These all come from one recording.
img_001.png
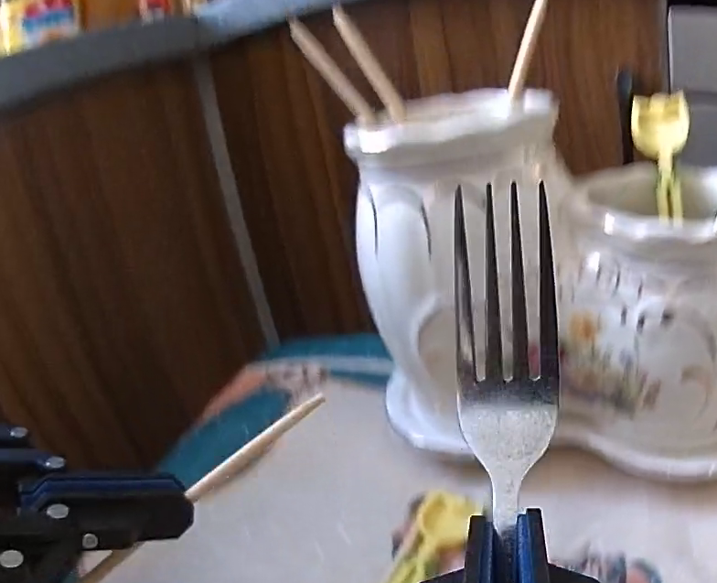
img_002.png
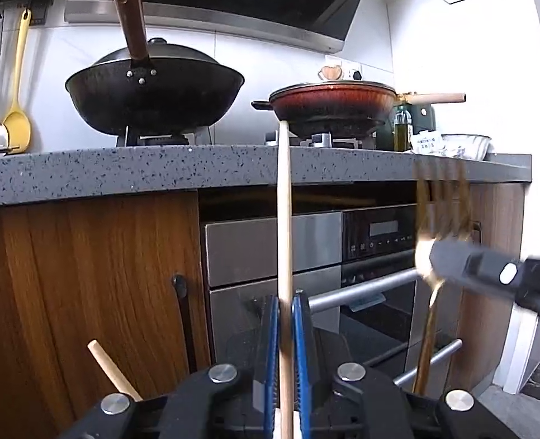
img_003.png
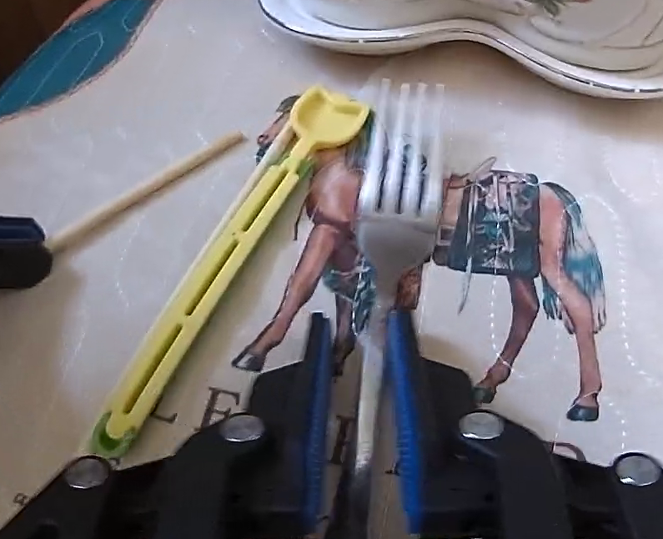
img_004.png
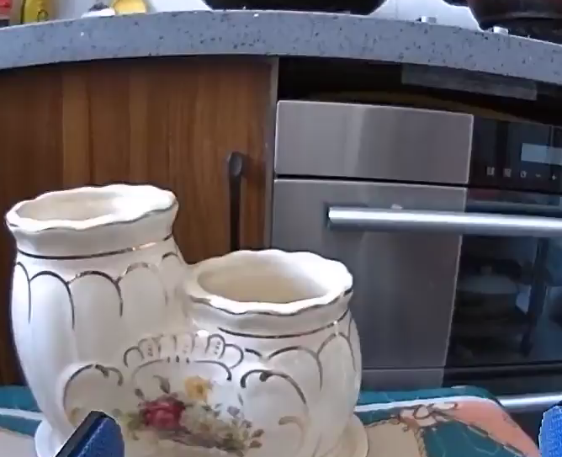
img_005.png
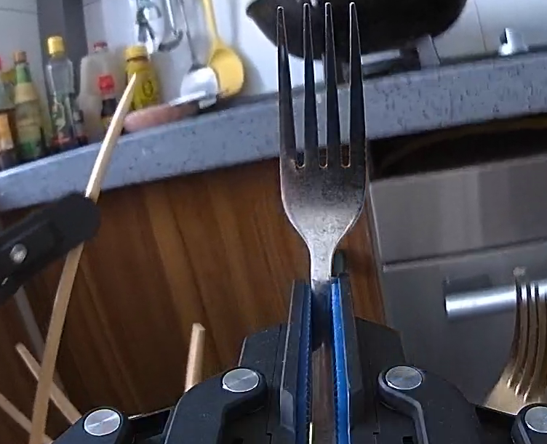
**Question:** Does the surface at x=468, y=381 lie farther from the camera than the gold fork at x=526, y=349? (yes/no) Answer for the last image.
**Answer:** yes

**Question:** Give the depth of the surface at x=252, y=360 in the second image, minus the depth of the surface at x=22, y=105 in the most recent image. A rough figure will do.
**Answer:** -73 cm

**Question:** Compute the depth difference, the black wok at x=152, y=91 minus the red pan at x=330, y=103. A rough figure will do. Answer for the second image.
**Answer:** approx. -22 cm

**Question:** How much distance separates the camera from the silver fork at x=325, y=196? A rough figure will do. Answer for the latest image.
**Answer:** approx. 12 cm

